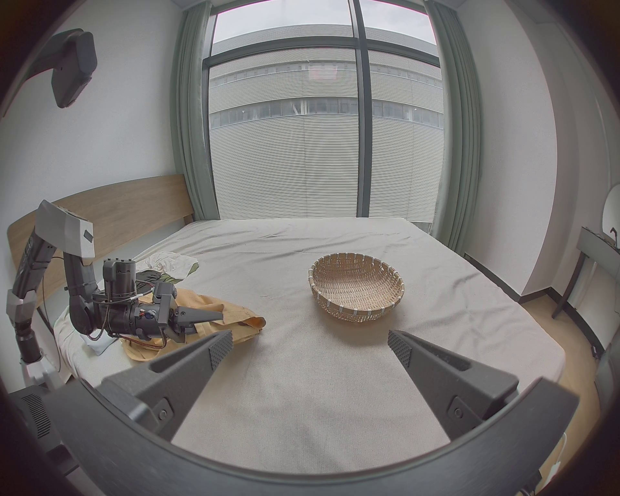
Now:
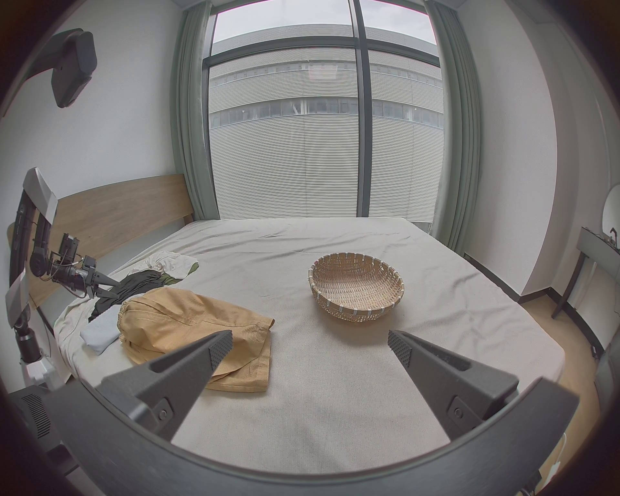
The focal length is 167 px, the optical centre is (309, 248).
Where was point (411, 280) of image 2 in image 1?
[411, 280]
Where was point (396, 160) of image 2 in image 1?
[396, 161]
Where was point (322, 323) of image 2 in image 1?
[322, 323]
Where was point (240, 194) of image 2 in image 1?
[240, 194]
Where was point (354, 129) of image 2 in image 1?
[354, 128]
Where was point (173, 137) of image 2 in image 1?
[173, 137]
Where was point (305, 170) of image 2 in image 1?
[306, 170]
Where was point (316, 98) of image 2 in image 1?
[316, 98]
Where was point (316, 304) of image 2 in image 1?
[316, 305]
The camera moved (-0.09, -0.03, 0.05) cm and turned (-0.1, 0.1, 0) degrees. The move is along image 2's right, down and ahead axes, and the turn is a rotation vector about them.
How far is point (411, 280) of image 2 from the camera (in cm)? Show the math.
Same point in image 1: (411, 280)
Lens distortion: too large to triangulate
Depth ≈ 54.2 cm
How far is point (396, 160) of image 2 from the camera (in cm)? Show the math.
Same point in image 1: (396, 161)
Lens distortion: too large to triangulate
Depth ≈ 120.3 cm
